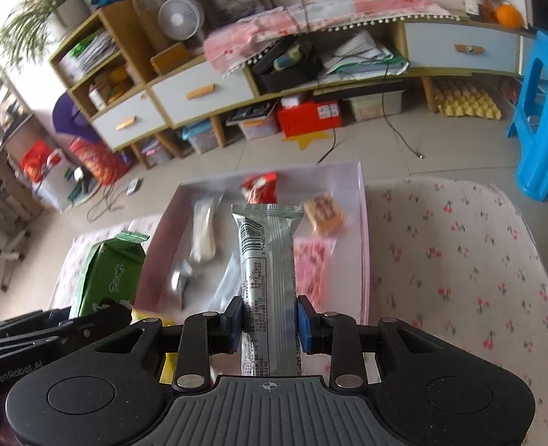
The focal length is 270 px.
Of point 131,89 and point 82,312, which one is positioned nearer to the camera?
point 82,312

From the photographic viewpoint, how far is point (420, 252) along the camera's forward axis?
24.9 cm

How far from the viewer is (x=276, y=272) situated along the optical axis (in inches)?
5.33

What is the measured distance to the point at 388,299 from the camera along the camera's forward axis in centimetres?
23.2

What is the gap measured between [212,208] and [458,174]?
72.2cm

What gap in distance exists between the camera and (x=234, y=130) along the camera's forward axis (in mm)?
1136

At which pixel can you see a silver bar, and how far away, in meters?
[268,272], 0.135 meters

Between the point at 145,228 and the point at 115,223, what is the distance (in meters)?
0.842

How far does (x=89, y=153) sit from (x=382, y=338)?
61.53 inches

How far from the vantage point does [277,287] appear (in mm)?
132

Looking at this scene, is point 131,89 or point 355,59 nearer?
point 355,59

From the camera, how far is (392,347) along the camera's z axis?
0.222 feet

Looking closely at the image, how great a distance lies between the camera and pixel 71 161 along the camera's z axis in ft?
4.597

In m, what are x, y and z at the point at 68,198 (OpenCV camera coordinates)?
(-1.366, -0.187, 1.414)

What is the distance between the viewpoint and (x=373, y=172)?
0.774m

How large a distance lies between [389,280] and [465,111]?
956mm

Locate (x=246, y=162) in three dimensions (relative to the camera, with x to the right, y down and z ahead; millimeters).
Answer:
(-103, -227, 1001)

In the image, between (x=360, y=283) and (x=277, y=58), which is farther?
(x=277, y=58)
